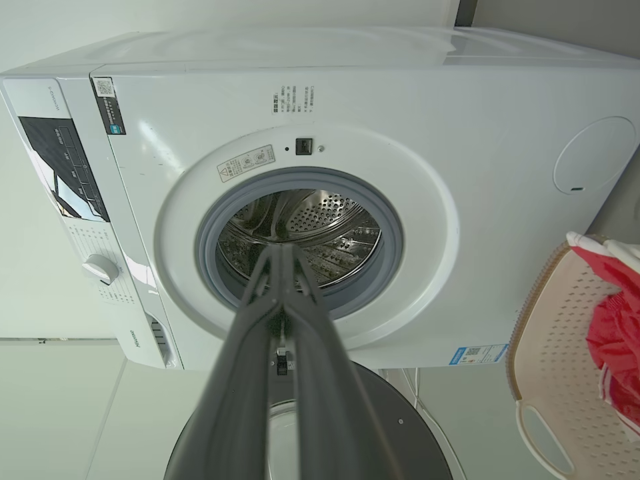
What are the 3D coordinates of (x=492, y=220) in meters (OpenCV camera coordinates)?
(0.254, -0.030, 0.528)

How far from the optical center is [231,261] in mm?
583

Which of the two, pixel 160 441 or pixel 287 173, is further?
pixel 160 441

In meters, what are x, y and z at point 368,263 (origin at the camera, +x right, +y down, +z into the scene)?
(0.088, 0.044, 0.646)

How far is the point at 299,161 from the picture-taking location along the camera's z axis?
44.7 cm

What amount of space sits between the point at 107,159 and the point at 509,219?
1.895 ft

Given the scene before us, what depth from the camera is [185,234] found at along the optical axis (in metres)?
0.499

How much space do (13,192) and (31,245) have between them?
22.6cm

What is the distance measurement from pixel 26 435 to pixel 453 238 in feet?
5.230

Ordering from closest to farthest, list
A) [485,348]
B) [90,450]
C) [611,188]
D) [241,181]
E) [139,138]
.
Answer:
[139,138]
[241,181]
[611,188]
[485,348]
[90,450]

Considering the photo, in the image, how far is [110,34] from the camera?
2.566 feet

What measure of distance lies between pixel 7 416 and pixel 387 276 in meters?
1.575

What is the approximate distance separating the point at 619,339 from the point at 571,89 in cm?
33.6

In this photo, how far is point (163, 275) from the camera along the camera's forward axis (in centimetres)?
53.4

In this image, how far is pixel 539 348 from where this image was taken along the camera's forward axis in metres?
0.564

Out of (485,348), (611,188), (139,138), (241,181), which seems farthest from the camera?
(485,348)

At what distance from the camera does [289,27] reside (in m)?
0.848

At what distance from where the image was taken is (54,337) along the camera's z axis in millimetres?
1423

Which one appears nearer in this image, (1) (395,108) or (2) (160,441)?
(1) (395,108)

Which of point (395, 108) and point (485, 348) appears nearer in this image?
point (395, 108)

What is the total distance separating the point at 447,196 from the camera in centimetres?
49.5

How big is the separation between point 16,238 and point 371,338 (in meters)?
1.304

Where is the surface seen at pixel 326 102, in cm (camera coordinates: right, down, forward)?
(0.6, -15.9, 38.4)
